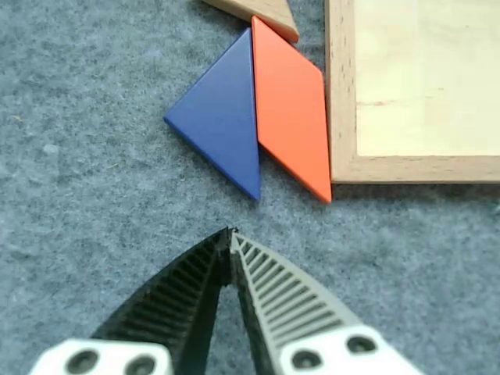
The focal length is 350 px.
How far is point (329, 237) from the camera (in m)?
0.131
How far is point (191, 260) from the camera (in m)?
0.111
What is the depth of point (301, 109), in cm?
12.7
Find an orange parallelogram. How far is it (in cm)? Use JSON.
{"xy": [292, 132], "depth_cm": 12.7}
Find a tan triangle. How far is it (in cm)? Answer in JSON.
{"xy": [275, 12], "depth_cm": 13.2}
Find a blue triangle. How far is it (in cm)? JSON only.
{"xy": [214, 116], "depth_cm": 12.7}
